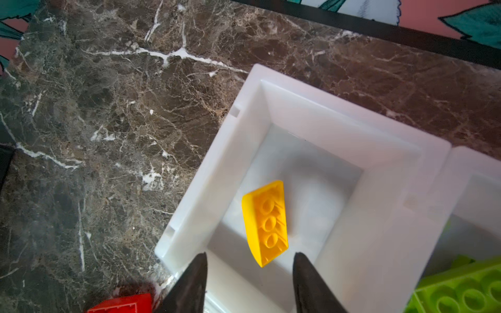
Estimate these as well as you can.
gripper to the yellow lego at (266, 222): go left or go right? Right
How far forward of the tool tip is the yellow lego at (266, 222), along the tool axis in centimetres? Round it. 4 centimeters
